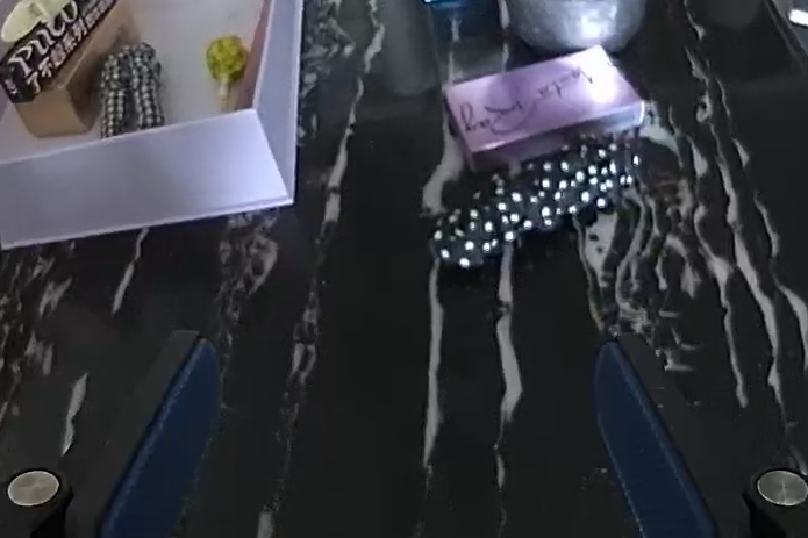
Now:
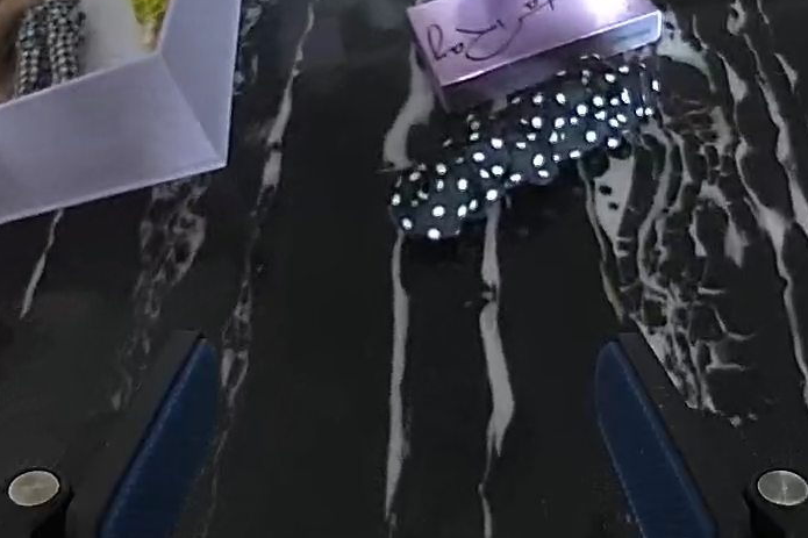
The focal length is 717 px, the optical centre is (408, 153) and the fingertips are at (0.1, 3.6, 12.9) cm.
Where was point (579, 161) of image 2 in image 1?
[574, 214]
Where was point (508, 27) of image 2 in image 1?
[525, 108]
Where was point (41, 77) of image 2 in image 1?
[126, 116]
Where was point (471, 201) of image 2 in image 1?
[493, 240]
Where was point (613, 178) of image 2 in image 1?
[600, 229]
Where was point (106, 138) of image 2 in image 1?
[196, 173]
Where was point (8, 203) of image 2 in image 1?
[94, 220]
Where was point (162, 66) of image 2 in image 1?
[255, 121]
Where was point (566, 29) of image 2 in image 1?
[570, 113]
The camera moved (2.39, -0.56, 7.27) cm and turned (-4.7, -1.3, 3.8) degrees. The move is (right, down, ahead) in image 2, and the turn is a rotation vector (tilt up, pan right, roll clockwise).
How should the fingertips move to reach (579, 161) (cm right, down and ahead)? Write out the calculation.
Same point in image 1: (574, 214)
Lens distortion: too large to triangulate
Depth by eye ≈ 23.9 cm
Right of the camera = (x - centre x) · depth / focal length = (579 - 408) · 23.9 / 717 = 5.7 cm
Down from the camera = (y - centre y) · depth / focal length = (161 - 153) · 23.9 / 717 = 0.3 cm
Offset = (right, down, depth) - fingertips = (5.7, 0.3, 23.9) - (0.1, 3.6, 12.9) = (5.6, -3.3, 11.0) cm
Between the fingers? no
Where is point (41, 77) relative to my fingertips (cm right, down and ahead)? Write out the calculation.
Same point in image 1: (126, 116)
Lens distortion: too large to triangulate
Depth by eye ≈ 31.3 cm
Right of the camera ≈ -17.7 cm
Down from the camera ≈ -3.7 cm
Offset = (right, down, depth) - fingertips = (-17.7, -3.7, 31.3) - (0.1, 3.6, 12.9) = (-17.8, -7.3, 18.4) cm
Between the fingers? no
